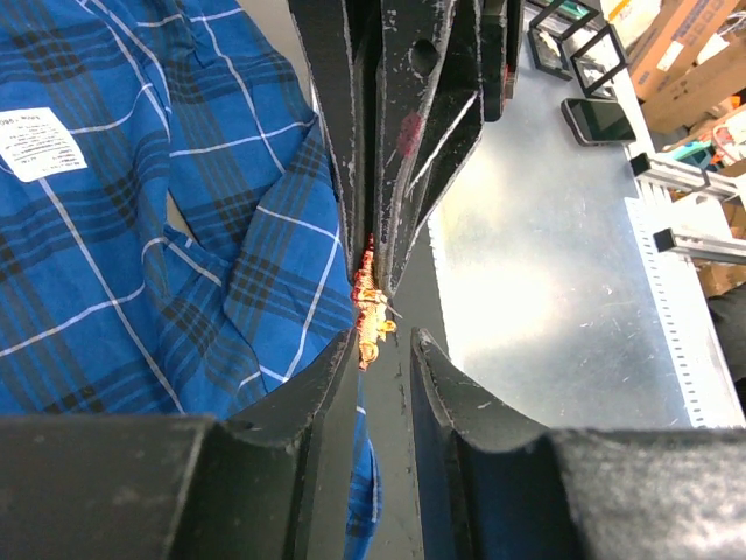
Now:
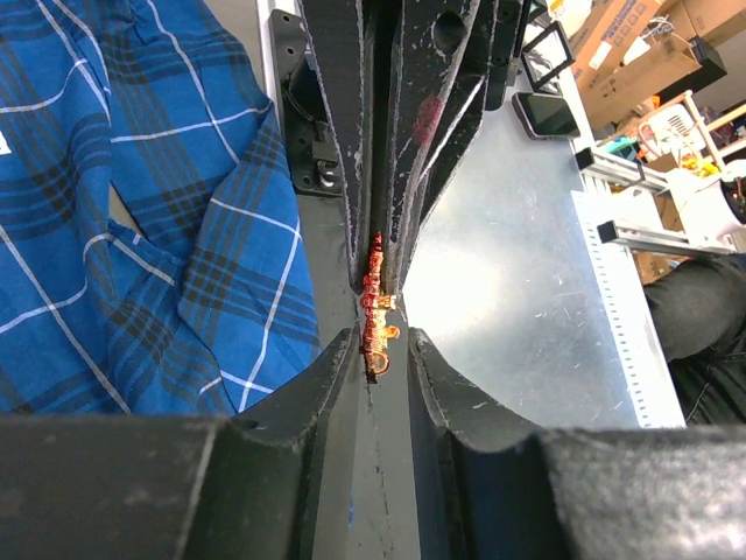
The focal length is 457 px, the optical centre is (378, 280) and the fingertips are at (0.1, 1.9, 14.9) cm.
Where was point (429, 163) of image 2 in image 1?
[420, 172]
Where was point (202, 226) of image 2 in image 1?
[248, 232]
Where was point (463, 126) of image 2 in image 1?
[462, 137]
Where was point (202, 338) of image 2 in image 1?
[244, 335]
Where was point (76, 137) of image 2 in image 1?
[140, 152]
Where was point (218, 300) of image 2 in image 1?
[260, 300]
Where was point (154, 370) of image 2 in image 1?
[198, 361]
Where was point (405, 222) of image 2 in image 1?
[393, 225]
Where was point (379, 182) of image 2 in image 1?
[371, 189]
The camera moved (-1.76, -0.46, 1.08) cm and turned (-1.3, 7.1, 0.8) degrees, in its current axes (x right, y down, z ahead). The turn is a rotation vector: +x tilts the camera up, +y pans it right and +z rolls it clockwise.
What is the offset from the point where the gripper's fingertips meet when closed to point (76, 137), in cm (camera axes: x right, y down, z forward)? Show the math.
Same point in image 1: (140, 152)
Lens distortion: small, but the point shifts too little to triangulate reliably
Depth ≈ 28.3 cm
Right of the camera ≈ -19.0 cm
Down from the camera ≈ -9.0 cm
From the fingertips = (right, down, depth) - fingertips = (-19.0, -9.0, 28.3) - (0.1, 1.9, 14.9) = (-19.1, -10.9, 13.4) cm
Between the fingers? no
